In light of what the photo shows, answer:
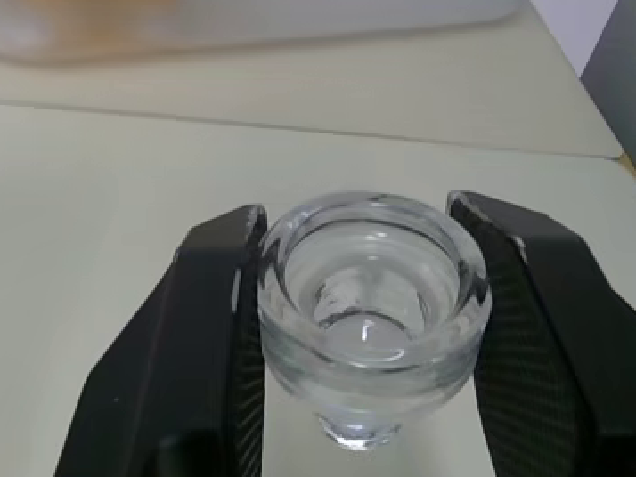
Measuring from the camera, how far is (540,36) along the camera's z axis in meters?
0.45

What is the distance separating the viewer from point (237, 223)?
0.284 ft

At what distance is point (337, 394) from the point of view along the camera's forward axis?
0.256ft

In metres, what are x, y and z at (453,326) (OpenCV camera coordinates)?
(0.015, 0.010, 0.079)

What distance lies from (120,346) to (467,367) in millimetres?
38

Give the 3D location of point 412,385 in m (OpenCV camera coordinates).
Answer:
(0.010, 0.015, 0.077)

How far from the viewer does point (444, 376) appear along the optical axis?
7.8 centimetres

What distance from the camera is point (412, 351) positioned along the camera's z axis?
0.08m

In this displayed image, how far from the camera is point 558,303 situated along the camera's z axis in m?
0.07

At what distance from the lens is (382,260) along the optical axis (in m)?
0.09

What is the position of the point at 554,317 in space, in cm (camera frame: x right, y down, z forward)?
(2.2, 0.7, 6.8)

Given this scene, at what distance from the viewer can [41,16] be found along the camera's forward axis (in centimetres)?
29.5

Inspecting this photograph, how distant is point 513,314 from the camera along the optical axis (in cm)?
7.5
